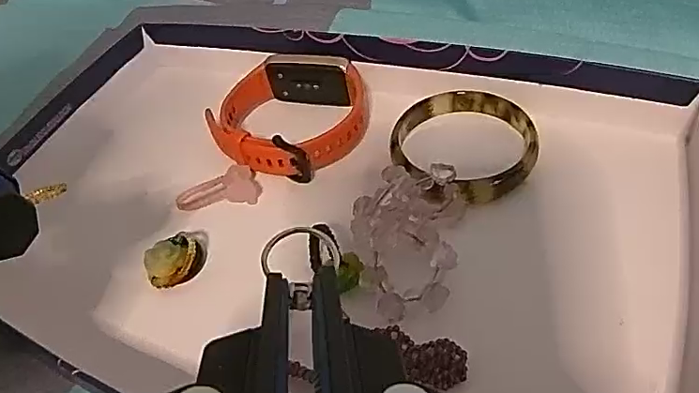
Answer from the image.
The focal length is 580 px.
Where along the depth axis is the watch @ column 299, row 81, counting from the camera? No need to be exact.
The camera is 27 centimeters from the watch @ column 299, row 81.
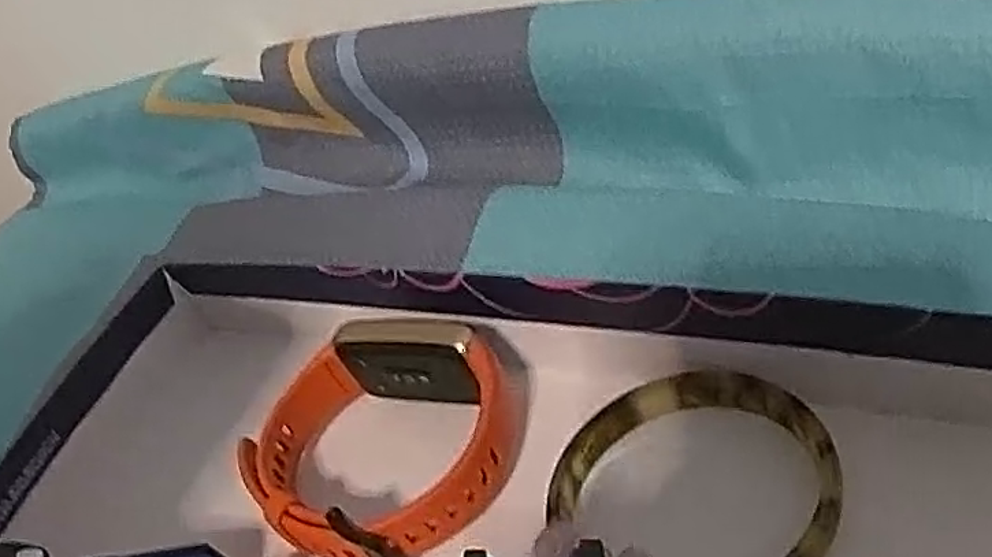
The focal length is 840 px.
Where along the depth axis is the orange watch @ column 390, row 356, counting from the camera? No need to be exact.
The camera is 21 centimeters from the orange watch @ column 390, row 356.
